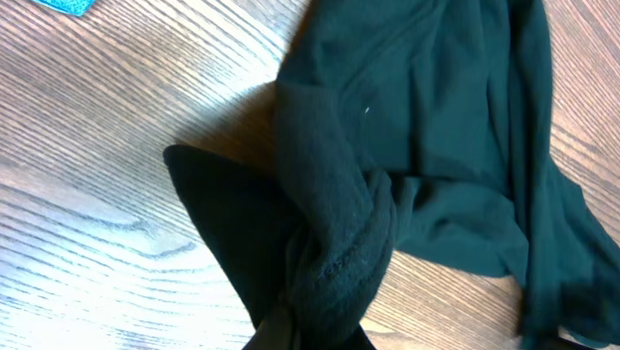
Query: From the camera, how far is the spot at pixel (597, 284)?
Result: 37.3 centimeters
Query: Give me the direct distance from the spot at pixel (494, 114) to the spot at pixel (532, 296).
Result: 21.2 centimeters
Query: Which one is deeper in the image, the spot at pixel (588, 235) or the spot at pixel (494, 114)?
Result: the spot at pixel (588, 235)
